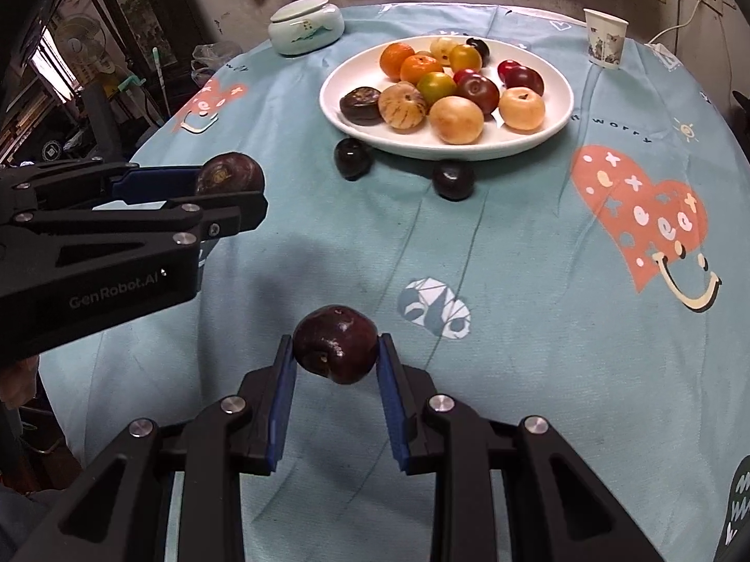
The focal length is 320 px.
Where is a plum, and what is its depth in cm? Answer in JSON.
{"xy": [335, 340], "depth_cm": 11.5}
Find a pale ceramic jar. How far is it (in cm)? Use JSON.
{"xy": [309, 24], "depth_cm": 41.2}
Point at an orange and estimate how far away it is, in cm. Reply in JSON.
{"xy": [393, 57], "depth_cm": 29.1}
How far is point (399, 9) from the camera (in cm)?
49.1
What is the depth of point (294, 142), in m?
0.310
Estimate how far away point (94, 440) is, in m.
0.183
